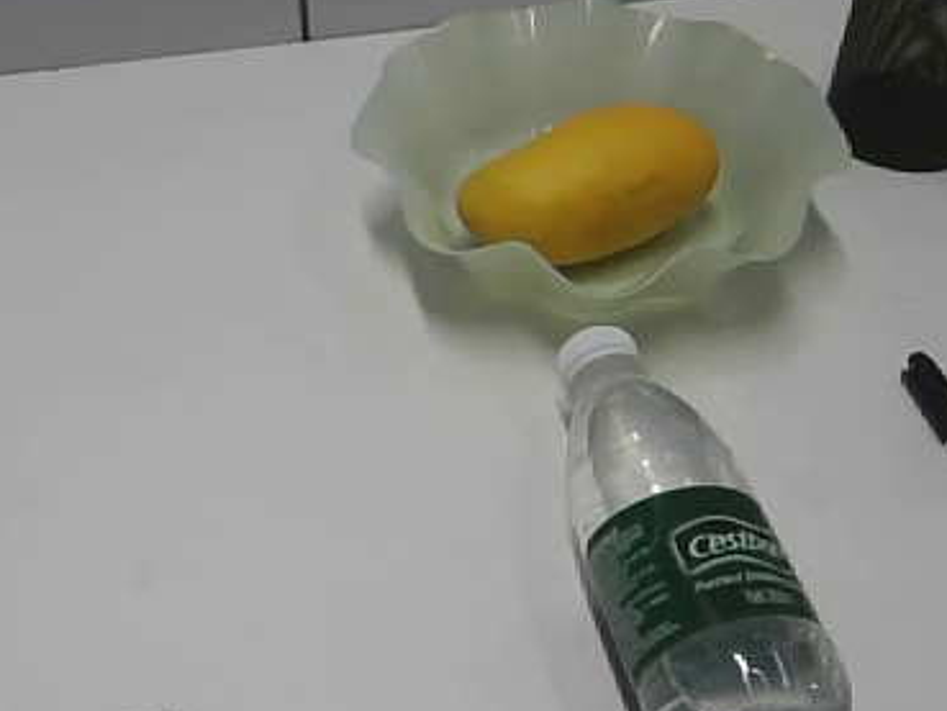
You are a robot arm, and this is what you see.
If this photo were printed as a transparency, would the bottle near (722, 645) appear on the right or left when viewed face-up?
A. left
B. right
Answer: B.
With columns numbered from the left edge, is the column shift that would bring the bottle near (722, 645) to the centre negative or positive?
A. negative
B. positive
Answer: A.
